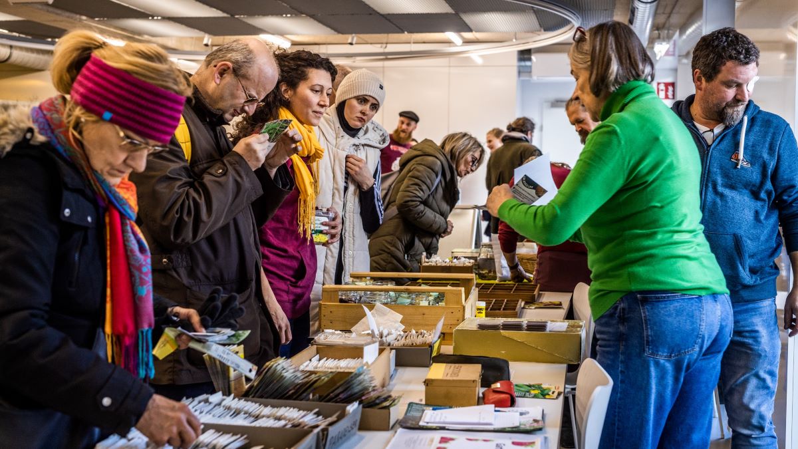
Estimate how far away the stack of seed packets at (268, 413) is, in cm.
156.2
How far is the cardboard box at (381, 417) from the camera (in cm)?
171.0
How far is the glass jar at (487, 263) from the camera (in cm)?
455.1
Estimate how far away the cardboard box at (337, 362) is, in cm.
212.7
